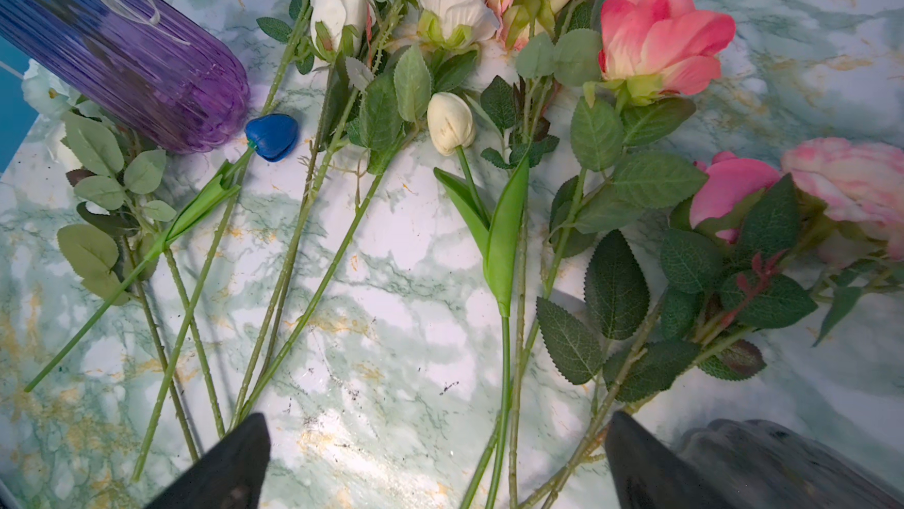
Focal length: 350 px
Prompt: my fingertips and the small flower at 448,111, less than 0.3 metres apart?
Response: Yes

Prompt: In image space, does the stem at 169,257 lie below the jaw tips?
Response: No

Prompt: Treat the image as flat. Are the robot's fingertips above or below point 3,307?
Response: Below

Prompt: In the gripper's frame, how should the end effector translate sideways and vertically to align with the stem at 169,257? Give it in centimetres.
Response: 22.4 centimetres to the left and 6.1 centimetres down

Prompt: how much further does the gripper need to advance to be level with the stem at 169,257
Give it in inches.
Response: 7.6 inches

